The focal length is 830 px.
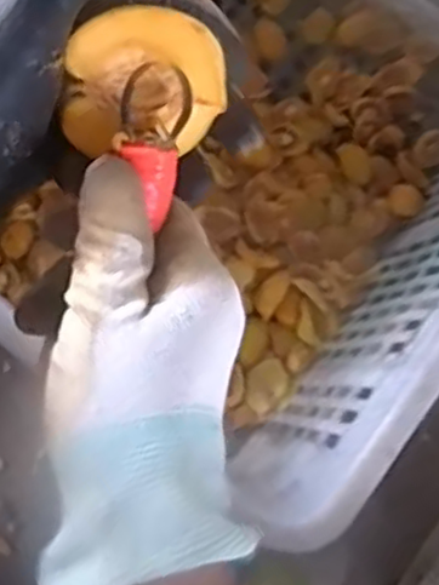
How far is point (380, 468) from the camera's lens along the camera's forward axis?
467 mm

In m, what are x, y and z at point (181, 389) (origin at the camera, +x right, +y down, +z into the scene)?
(-0.012, 0.029, 0.260)

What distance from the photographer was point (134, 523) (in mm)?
247

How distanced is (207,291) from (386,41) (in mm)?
578

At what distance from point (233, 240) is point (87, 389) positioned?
43.9cm

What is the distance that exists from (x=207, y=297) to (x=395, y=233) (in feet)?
1.670

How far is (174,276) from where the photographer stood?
0.276m

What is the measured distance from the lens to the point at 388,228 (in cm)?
75.7

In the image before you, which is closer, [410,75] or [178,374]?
[178,374]

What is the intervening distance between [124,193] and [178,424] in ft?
0.249

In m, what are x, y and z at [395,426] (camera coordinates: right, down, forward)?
(0.094, 0.070, 0.474)

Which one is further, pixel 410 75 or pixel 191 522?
pixel 410 75

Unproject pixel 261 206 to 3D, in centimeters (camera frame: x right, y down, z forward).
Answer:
(3.4, -7.3, 69.6)

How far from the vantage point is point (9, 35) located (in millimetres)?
247

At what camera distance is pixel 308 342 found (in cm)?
68.7

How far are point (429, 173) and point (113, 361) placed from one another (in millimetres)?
585

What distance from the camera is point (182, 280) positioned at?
0.274 meters

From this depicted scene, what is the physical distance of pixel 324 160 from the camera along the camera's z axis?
0.746 m

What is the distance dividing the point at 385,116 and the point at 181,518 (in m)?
0.585

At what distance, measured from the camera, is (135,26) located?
0.895 feet
